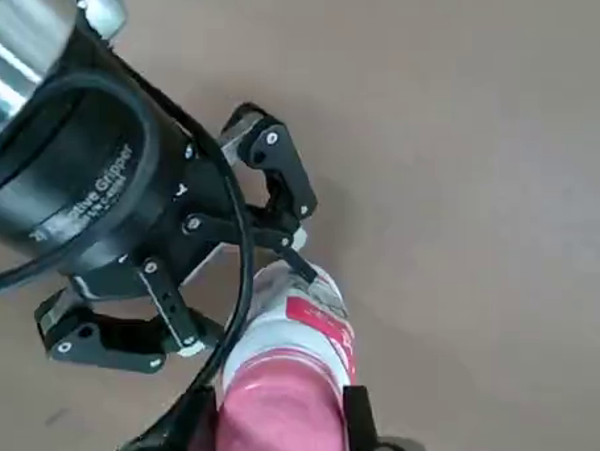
I'd like to know which is nearer the camera: the surface at (356, 296) or the pink cap at (277, 427).
=> pink cap at (277, 427)
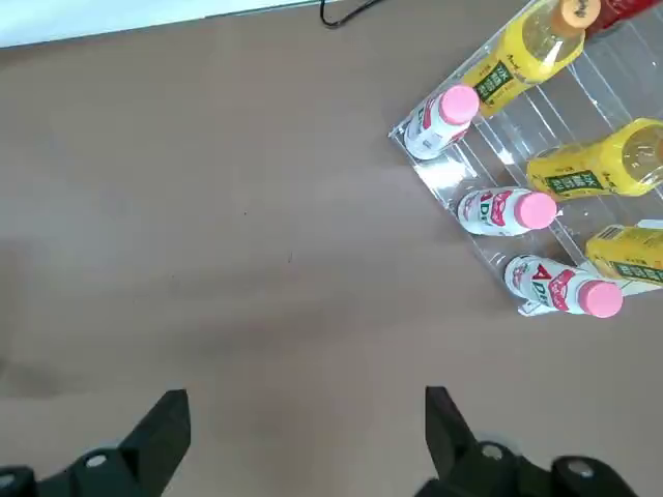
I'd like to know which is nearer the camera: the surface at (299, 466) or the rack at (570, 125).
=> rack at (570, 125)
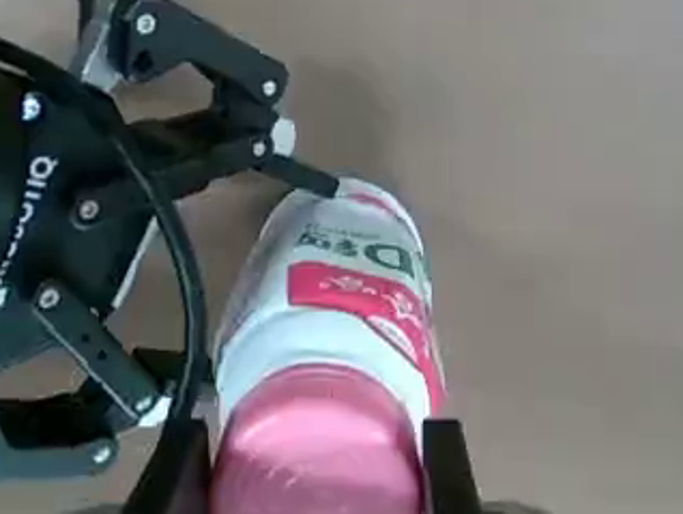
I'd like to know which is nearer the camera: the pink cap at (314, 480) or the surface at (499, 323).
=> pink cap at (314, 480)
